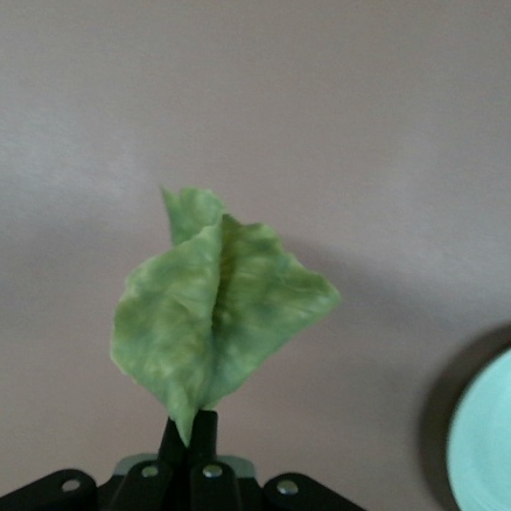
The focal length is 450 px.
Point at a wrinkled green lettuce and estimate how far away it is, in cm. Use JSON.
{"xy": [208, 308], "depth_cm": 17.7}
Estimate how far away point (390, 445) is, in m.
0.379
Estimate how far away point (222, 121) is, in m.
0.344
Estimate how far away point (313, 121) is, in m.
0.345
